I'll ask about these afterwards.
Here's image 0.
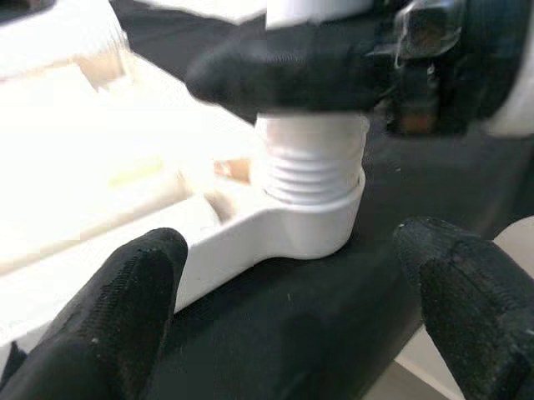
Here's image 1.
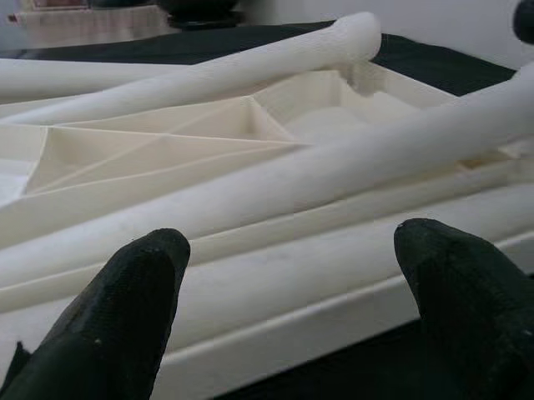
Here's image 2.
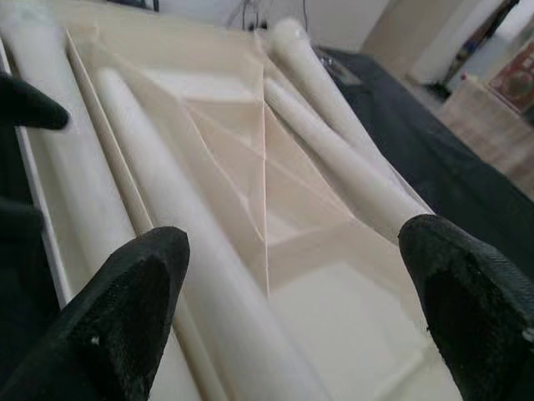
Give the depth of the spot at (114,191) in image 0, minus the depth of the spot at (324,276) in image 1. 2.5cm
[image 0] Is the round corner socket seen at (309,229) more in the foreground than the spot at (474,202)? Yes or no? Yes
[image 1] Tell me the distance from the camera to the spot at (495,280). 6.4cm
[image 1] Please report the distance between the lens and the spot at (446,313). 7.4cm
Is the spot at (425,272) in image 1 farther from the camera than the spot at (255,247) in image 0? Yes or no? No
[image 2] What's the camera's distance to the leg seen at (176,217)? 19.8cm
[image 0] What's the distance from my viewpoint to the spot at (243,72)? 10.1cm
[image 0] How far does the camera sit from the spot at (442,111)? 9.6cm
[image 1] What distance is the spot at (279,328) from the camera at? 13.3cm
